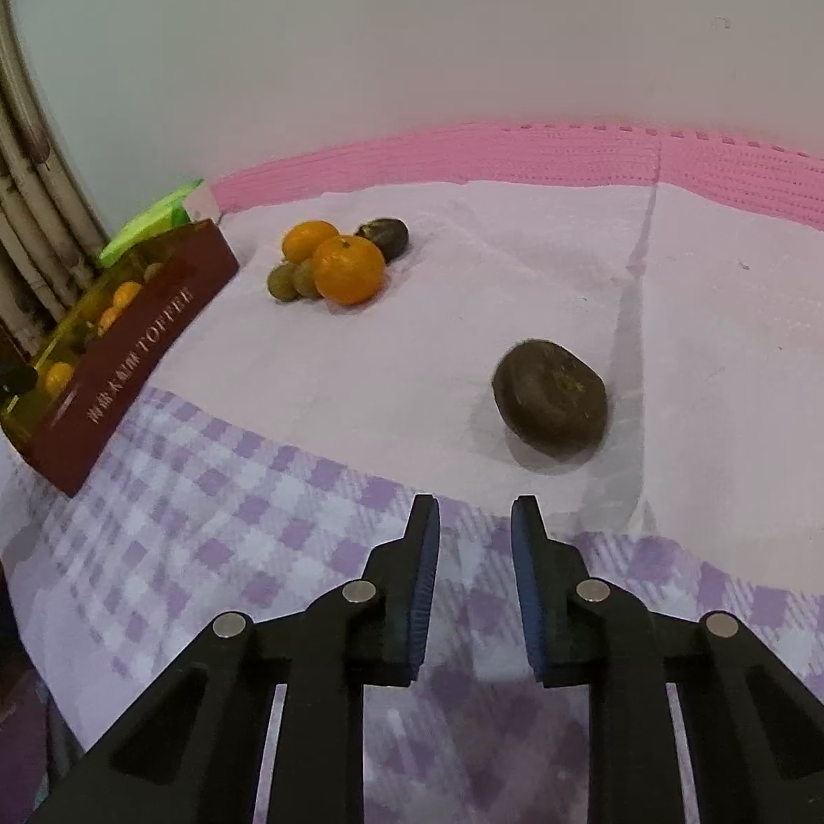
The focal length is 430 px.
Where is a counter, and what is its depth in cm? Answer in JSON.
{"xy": [757, 343], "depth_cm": 16.2}
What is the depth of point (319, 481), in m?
0.162
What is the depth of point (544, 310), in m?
0.199
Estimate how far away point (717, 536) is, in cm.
11.7
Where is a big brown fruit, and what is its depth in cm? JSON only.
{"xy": [551, 403], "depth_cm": 13.4}
